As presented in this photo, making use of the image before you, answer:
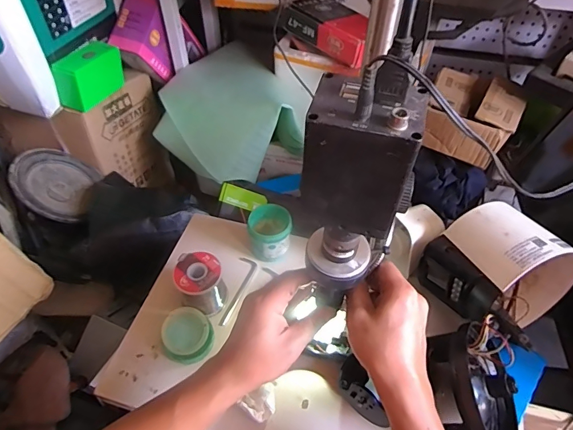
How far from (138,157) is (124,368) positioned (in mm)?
710

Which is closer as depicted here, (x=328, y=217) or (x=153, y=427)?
(x=328, y=217)

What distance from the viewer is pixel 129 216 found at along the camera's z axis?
83.9 cm

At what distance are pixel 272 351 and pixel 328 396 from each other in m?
0.155

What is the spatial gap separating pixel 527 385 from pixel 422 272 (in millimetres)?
174

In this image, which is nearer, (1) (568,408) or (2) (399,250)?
(2) (399,250)

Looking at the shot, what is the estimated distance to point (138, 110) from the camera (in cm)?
105.3

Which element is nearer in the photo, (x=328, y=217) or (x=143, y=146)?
(x=328, y=217)

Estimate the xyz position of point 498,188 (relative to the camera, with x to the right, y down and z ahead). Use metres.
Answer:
(0.569, -0.071, 1.086)

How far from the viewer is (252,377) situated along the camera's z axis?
0.380 meters

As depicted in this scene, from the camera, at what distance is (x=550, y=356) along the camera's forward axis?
602 millimetres

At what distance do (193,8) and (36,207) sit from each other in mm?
796

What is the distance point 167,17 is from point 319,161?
88.0 centimetres

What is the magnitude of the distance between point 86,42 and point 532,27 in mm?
1212

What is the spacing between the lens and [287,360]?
1.251 feet

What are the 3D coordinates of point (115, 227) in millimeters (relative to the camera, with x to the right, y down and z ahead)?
(-356, 26, 833)

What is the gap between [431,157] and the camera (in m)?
0.984

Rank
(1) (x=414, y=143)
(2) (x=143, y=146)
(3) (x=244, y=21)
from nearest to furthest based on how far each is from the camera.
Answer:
(1) (x=414, y=143) < (2) (x=143, y=146) < (3) (x=244, y=21)

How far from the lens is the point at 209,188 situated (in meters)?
1.256

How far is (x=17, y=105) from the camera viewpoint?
86.7 centimetres

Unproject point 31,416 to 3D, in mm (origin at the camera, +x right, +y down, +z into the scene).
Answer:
(-447, 352, 697)

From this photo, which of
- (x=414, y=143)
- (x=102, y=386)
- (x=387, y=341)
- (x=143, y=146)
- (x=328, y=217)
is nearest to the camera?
(x=414, y=143)

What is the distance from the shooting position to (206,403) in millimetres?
375
